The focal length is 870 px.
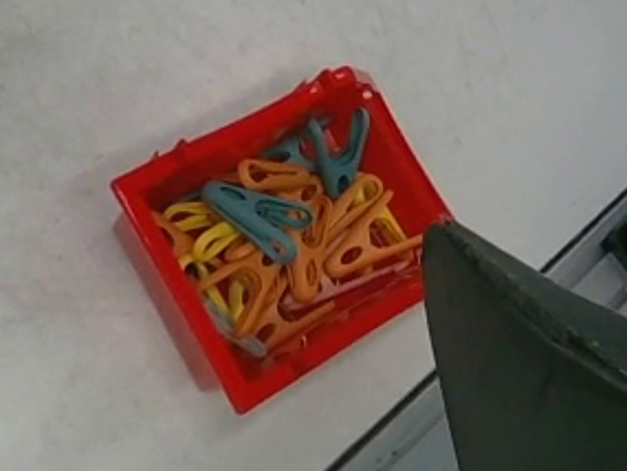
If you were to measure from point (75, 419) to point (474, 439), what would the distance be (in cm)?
34.4

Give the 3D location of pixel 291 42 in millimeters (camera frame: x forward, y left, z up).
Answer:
(523, 14, 118)

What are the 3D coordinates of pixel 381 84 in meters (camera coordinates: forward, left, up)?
(0.541, -0.042, 0.095)

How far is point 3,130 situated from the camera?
1.465 feet

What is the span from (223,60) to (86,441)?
22.5 cm

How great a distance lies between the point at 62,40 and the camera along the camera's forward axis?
468 mm

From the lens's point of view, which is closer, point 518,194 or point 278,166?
point 278,166

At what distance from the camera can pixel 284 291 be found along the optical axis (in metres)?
0.474

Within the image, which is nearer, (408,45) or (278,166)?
(278,166)

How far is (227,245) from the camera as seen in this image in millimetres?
442

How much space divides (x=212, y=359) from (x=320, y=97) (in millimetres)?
141

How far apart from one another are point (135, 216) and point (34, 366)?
0.345 feet

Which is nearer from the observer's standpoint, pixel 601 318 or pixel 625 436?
pixel 625 436

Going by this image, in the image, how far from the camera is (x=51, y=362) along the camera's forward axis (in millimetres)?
434

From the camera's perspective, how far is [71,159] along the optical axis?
18.02 inches

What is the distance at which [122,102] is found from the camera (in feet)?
1.558

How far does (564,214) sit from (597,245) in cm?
3.0

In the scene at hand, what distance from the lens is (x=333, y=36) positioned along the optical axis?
0.535m

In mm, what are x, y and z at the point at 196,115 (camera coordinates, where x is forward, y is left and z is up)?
(490, 67, 69)

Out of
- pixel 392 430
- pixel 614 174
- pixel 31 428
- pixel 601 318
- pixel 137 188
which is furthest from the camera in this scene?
pixel 614 174

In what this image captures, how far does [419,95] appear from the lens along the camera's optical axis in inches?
21.66

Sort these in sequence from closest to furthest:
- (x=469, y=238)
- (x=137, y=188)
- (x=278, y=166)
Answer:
(x=469, y=238), (x=137, y=188), (x=278, y=166)

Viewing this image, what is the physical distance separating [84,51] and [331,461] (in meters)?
0.261
